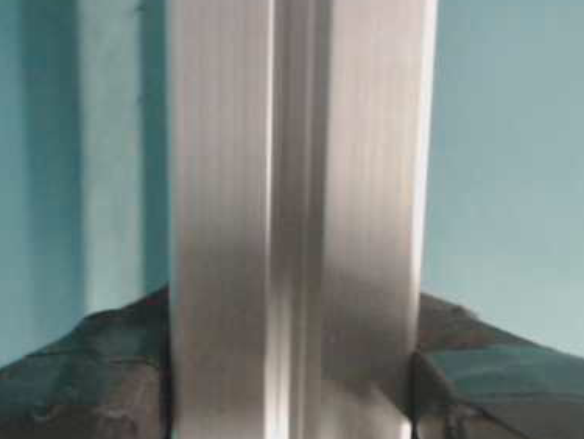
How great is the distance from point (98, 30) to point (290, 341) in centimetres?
12.5

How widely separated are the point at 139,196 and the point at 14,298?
40mm

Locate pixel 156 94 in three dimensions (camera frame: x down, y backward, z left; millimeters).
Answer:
(-28, -226, 31)

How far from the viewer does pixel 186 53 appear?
111 millimetres

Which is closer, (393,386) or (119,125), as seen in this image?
(393,386)

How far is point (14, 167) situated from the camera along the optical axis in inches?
9.10

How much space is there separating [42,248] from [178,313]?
128 millimetres

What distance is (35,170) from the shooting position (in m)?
0.23

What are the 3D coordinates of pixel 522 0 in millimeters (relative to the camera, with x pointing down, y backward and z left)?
(-52, -234, -54)

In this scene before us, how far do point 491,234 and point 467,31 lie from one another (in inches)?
1.97

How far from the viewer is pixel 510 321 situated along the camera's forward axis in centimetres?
25.2

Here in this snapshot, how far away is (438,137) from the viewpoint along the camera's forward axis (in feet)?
0.79

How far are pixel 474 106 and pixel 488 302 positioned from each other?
0.05 m

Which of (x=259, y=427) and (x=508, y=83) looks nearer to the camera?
(x=259, y=427)

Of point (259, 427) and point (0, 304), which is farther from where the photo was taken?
point (0, 304)

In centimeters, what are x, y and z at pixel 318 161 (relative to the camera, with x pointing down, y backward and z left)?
(-0.7, -11.5, -0.3)

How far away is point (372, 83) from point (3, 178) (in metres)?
0.14

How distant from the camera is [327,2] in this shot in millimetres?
111

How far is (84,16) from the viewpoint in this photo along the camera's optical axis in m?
0.22

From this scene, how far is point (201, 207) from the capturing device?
115mm

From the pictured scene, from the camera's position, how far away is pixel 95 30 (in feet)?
0.74
